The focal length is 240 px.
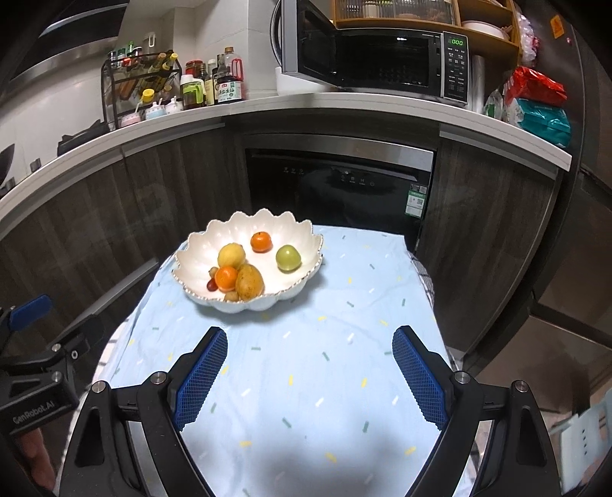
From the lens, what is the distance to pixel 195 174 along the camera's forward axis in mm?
630

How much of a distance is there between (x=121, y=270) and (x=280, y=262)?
0.474 metres

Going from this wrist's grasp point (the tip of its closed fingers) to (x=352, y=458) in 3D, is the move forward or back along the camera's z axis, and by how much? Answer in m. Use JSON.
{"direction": "forward", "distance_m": 0.063}

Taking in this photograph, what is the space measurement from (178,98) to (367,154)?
0.798 m

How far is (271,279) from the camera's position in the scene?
43.5 centimetres

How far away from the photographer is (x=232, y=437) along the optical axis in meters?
0.213

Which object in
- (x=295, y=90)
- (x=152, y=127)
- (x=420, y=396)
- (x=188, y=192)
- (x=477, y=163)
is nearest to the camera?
(x=420, y=396)

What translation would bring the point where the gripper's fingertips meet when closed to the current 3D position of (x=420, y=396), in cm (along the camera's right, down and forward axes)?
(4.3, 1.6, -5.4)

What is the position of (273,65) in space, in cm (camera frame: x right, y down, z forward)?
(-14.7, -81.4, 70.8)

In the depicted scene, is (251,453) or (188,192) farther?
(188,192)

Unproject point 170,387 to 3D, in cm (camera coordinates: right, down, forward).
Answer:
(-4.8, 4.3, 6.4)

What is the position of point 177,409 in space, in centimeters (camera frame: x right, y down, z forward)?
(-4.4, 4.8, 5.8)

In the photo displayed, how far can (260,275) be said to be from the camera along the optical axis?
0.407 meters

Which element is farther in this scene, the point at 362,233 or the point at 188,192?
the point at 188,192

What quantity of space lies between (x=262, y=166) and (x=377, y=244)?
0.453m

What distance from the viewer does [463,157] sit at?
40.1cm

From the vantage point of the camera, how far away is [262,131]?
0.638 m

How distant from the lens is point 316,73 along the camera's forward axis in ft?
1.458

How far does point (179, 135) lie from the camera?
0.523m

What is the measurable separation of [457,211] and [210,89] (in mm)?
979

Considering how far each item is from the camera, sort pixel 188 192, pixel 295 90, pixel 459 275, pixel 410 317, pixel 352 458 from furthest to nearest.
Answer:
1. pixel 295 90
2. pixel 188 192
3. pixel 459 275
4. pixel 410 317
5. pixel 352 458

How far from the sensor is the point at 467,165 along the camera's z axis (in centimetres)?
40.5

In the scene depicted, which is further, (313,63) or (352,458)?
(313,63)

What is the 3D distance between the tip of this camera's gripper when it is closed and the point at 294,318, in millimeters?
248

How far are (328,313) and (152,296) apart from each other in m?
0.345

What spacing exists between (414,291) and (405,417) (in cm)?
22.9

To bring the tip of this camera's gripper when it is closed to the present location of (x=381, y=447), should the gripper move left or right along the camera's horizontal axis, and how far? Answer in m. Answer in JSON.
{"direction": "right", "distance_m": 0.082}
